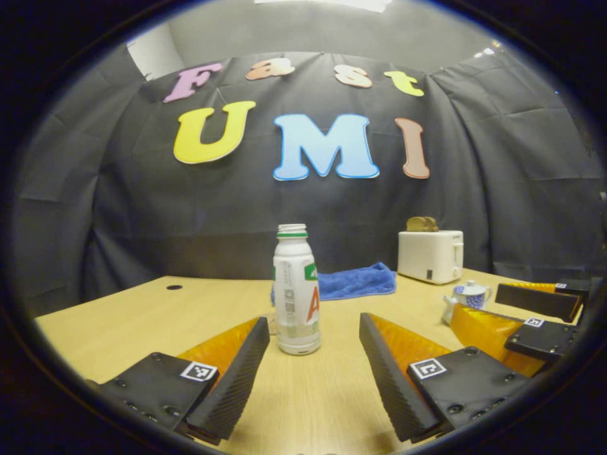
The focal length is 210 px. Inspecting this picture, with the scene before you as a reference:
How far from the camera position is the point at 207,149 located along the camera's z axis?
0.646m

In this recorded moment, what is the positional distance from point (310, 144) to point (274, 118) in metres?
0.196

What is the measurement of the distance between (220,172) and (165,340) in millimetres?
609

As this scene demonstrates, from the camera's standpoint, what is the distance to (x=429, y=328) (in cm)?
25.4

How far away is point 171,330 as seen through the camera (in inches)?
10.68

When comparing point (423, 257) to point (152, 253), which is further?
point (152, 253)

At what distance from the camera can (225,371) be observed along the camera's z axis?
0.229 ft

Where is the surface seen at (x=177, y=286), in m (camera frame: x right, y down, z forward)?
(-0.422, 0.222, 0.557)

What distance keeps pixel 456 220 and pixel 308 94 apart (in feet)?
2.942

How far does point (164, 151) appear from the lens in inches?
24.83

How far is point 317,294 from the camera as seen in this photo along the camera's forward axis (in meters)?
0.245

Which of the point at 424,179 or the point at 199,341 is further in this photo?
the point at 424,179

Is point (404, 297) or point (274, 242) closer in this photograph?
point (404, 297)

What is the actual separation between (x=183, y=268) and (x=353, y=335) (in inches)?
25.30

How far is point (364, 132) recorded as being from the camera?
0.692 metres

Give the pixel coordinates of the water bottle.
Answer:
(296, 291)

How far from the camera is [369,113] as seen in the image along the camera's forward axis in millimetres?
705

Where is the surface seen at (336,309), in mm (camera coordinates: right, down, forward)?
(71, 204, 402)
